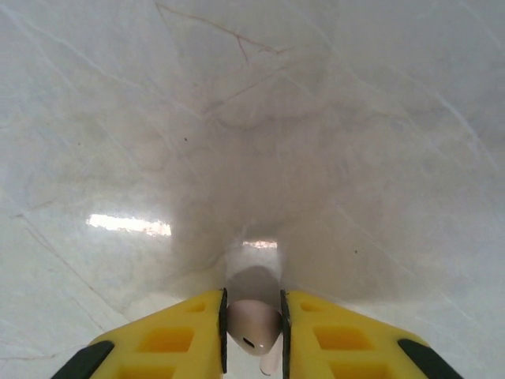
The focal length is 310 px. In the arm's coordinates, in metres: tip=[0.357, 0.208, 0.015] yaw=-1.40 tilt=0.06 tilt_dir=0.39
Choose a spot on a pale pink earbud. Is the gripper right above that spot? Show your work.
Pale pink earbud: pixel (252, 323)
Where the gripper would land: (253, 307)
Gap right in the picture ≈ 0.000 m
Gap up in the picture ≈ 0.001 m
Picture right, in the arm's axes = (cos(yaw), sin(yaw)) = (cos(-1.40), sin(-1.40)) = (0.170, -0.985)
Picture up, in the arm's axes = (-sin(yaw), cos(yaw)) = (0.985, 0.170)
Move = gap right × picture right + gap up × picture up = 0.000 × (0.170, -0.985) + 0.001 × (0.985, 0.170) = (0.001, 0.000) m
New position = tip + move = (0.357, 0.208) + (0.001, 0.000) = (0.358, 0.208) m
Distance to move = √(0.001² + 0.000²) = 0.001 m
Lined up (within 0.02 m)? 0.001 < 0.02, so yes
